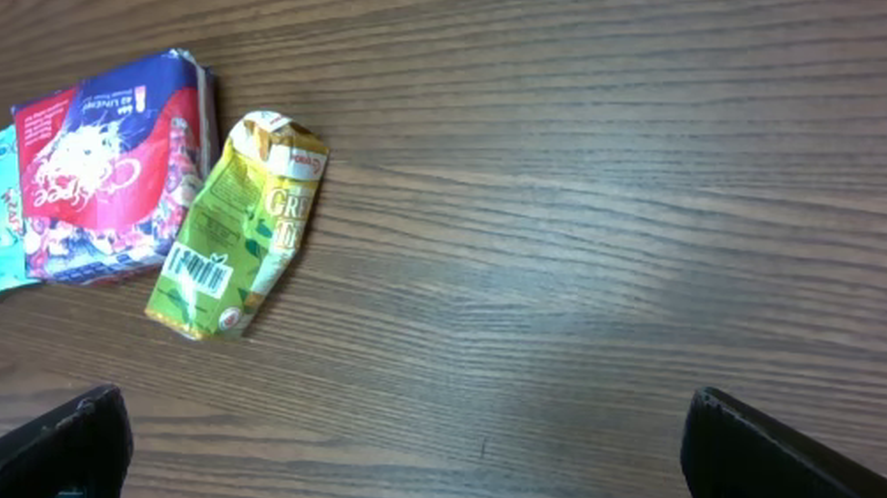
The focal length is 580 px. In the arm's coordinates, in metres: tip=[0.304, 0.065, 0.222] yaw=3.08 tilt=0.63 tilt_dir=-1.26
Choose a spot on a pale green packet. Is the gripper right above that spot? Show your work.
Pale green packet: pixel (234, 251)
Where the gripper would land: (511, 331)
Gap right in the image ≈ -0.152 m
Gap up in the image ≈ 0.044 m
Image right, in the arm's axes = (cos(yaw), sin(yaw)) = (cos(3.08), sin(3.08)) = (-0.998, 0.062)
Image up, in the arm's axes = (-sin(yaw), cos(yaw)) = (-0.062, -0.998)
Move = gap right × image right + gap up × image up = -0.152 × (-0.998, 0.062) + 0.044 × (-0.062, -0.998) = (0.149, -0.053) m
New position = tip + move = (0.304, 0.065) + (0.149, -0.053) = (0.453, 0.012) m
Length of the move = √(0.149² + (-0.053)²) = 0.158 m
Lined up (within 0.02 m)? 0.158 ≥ 0.02, so no
